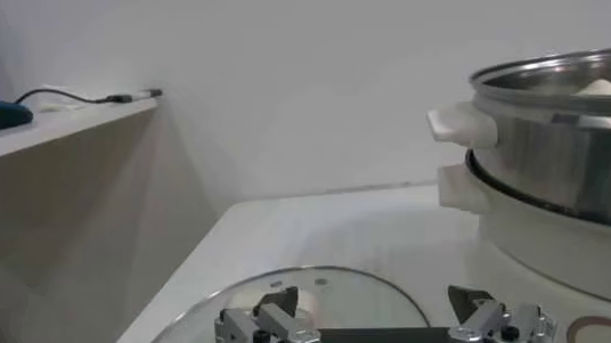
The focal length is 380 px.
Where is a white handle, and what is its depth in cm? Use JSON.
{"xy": [461, 124], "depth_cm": 27.7}
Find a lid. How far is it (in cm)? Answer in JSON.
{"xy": [359, 301], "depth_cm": 39.8}
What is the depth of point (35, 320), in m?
0.847
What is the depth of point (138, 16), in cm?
58.9
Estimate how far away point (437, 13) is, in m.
0.566
